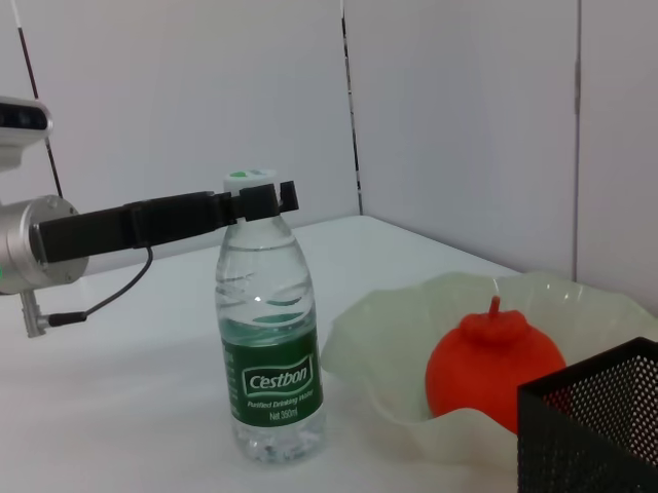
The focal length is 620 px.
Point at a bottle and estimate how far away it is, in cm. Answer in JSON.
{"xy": [263, 295], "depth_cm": 36.3}
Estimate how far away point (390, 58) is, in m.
0.801
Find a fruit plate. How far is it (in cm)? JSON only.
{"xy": [382, 341], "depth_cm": 46.9}
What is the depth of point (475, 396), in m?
0.370
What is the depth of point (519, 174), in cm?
64.6
